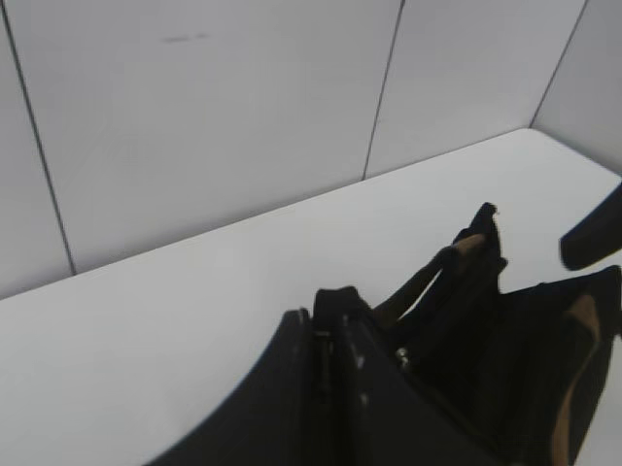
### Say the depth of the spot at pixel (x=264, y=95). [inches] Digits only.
19.6

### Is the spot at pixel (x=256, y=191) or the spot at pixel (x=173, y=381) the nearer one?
spot at pixel (x=173, y=381)

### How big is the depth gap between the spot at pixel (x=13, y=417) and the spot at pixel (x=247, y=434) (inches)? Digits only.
12.2

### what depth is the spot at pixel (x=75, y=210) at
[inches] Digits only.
17.9

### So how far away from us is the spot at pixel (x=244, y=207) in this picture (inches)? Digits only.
22.9

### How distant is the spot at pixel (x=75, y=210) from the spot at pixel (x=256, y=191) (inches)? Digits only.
7.8

